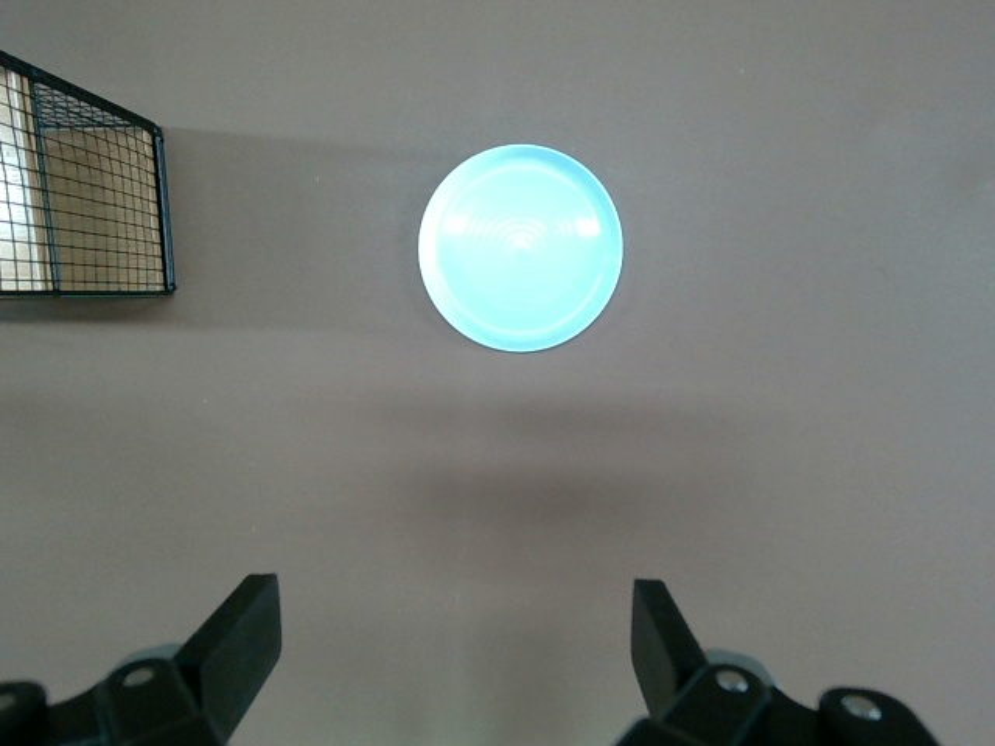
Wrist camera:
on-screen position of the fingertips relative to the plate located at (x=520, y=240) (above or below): below
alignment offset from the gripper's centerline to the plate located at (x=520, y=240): 3.2 cm to the right, 13.8 cm up
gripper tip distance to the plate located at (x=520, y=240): 43.6 cm
